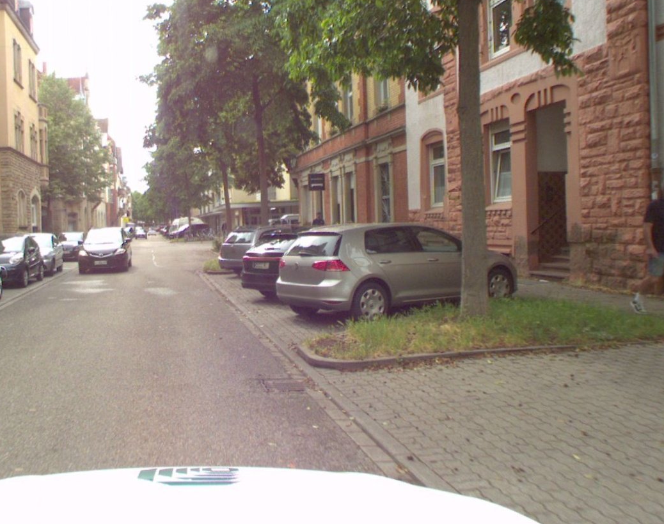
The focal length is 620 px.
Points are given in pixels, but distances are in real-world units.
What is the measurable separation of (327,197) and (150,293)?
16.6 metres

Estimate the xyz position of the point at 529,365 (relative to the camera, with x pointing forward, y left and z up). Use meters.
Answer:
(6.76, -1.81, -0.98)

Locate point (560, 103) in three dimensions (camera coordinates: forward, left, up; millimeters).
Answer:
(14954, -4685, 3422)

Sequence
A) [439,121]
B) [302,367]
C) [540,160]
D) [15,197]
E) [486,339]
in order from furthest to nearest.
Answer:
[15,197] > [439,121] > [540,160] > [486,339] > [302,367]

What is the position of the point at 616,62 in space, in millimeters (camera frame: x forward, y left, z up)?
(12009, -4640, 3415)

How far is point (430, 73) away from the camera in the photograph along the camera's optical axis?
33.6ft

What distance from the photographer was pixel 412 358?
23.0 feet

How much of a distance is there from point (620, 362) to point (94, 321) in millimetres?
7096

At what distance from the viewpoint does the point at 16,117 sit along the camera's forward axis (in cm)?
2825

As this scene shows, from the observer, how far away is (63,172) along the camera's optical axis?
44.7m

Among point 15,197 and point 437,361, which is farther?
point 15,197

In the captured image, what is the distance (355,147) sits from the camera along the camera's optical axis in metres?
25.2

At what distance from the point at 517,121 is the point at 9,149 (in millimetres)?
22283

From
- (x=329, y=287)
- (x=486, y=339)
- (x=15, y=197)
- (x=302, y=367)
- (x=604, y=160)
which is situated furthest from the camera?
(x=15, y=197)

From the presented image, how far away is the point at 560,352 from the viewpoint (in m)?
7.35

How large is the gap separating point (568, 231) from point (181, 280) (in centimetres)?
952

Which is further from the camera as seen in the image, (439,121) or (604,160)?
(439,121)

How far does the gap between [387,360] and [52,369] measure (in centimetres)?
365

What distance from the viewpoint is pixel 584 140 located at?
12.9 meters

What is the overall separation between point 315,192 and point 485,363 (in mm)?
25596

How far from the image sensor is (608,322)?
809 centimetres

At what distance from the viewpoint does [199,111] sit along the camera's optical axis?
67.1 ft

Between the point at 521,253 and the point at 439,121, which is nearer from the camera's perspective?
the point at 521,253
